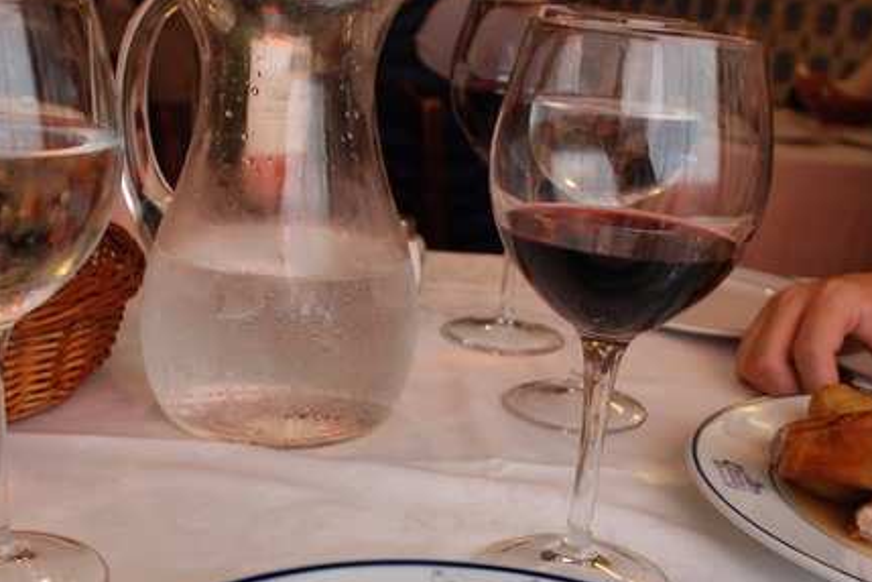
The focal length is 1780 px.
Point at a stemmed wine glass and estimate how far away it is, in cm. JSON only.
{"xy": [623, 210], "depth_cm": 56.0}
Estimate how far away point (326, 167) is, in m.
0.630
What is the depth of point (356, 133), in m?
0.633
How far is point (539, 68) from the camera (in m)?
0.553
